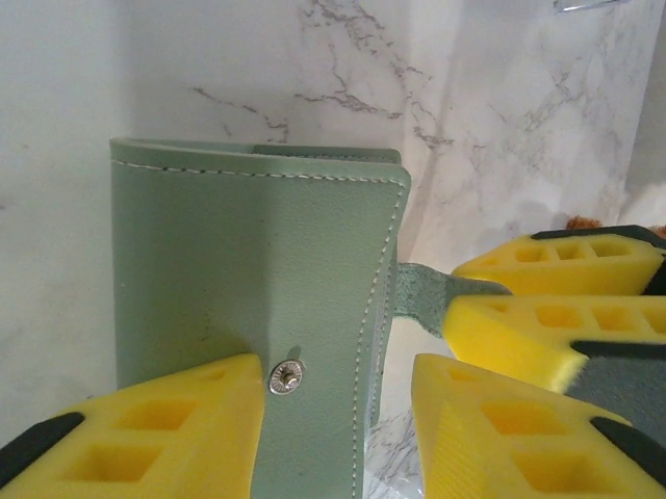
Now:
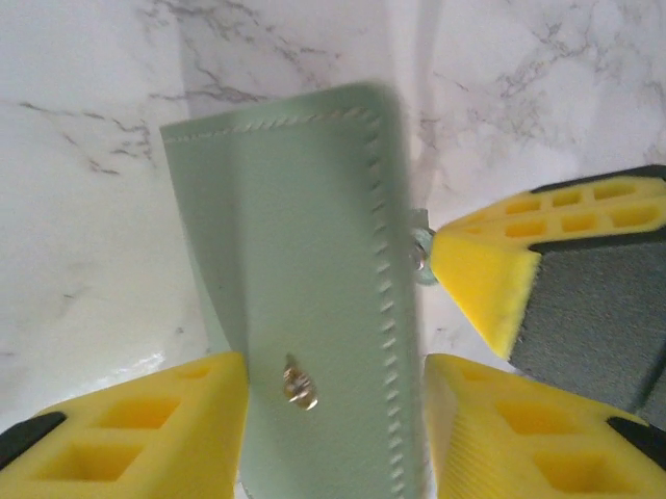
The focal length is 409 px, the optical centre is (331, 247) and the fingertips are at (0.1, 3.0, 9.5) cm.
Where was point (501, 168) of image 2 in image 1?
[515, 195]
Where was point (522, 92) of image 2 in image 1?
[538, 128]
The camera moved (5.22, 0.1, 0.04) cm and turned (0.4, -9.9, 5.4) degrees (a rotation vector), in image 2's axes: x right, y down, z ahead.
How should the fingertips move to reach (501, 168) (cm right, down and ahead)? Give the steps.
In image 1: (515, 195)
Lens distortion: small
With the camera's turn undone = (515, 195) rotated by (-0.4, 9.9, -5.4) degrees = (601, 171)
Parallax in x = 601 - 501 = 100 px
Pixels from centre = 601 - 331 = 270 px
Depth = (focal length * move right - pixels from centre * move ahead) / parallax = (409 * 5.22 - 270 * 0.04) / 100 = (2134.98 - 10.8) / 100 = 2124.18 / 100 = 21.2 cm
Right of the camera = (x - centre x) * depth / focal length = (501 - 331) * 21.2 / 409 = 8.8 cm
Down from the camera = (y - centre y) * depth / focal length = (168 - 247) * 21.2 / 409 = -4.1 cm
Offset = (right, down, depth) - fingertips = (8.8, -4.1, 21.2) - (0.1, 3.0, 9.5) = (8.7, -7.1, 11.7) cm
Between the fingers? no
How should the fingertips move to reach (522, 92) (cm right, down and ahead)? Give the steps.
In image 1: (538, 128)
Lens distortion: small
With the camera's turn undone = (538, 128) rotated by (-0.4, 9.9, -5.4) degrees = (622, 94)
Parallax in x = 622 - 522 = 100 px
Pixels from centre = 622 - 331 = 291 px
Depth = (focal length * move right - pixels from centre * move ahead) / parallax = (409 * 5.22 - 291 * 0.04) / 100 = (2134.98 - 11.64) / 100 = 2123.34 / 100 = 21.2 cm
Right of the camera ≈ 10.0 cm
Down from the camera ≈ -8.2 cm
Offset = (right, down, depth) - fingertips = (10.0, -8.2, 21.2) - (0.1, 3.0, 9.5) = (9.9, -11.2, 11.7) cm
Between the fingers? no
